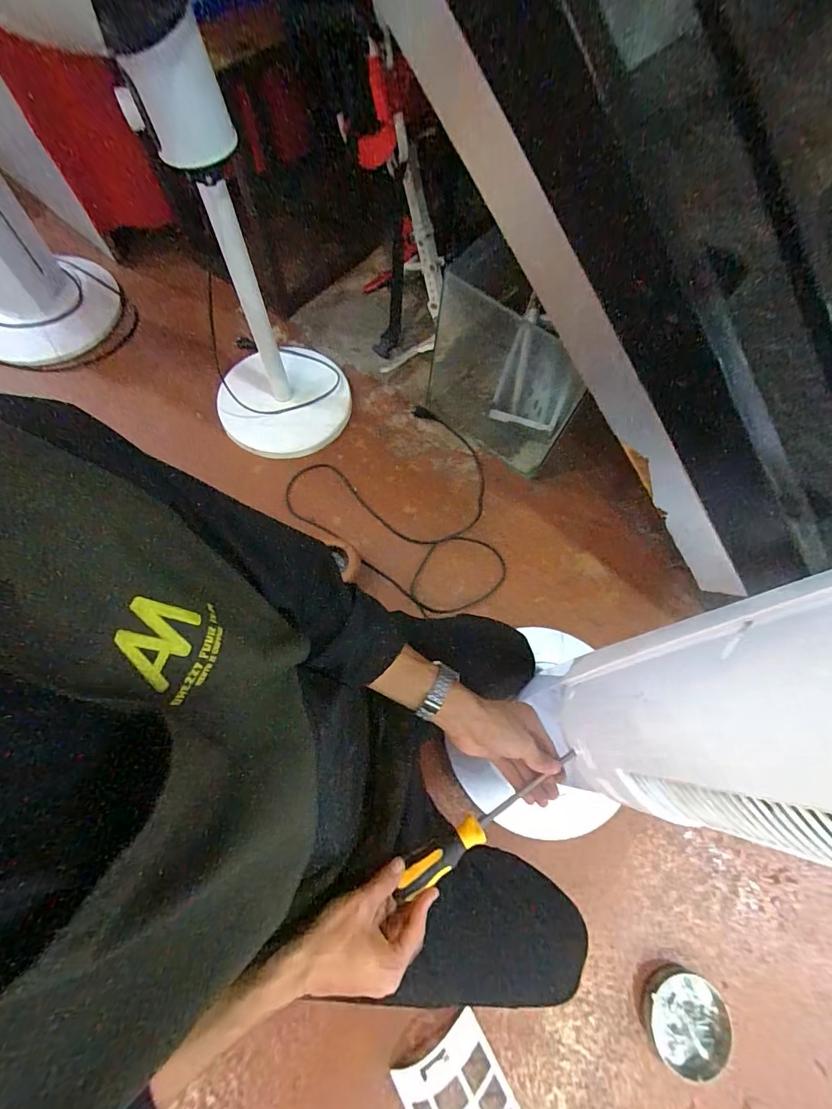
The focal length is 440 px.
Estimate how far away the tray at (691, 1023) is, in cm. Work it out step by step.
Opposite edges: (657, 967), (714, 1079)
Real span: about 18.8 cm
Span in the image = sqrt((714 - 657)^2 + (1079 - 967)^2) = 126 px
Depth = focal length * real span / span in the image = 440 * 18.8 / 126 = 65.7 cm
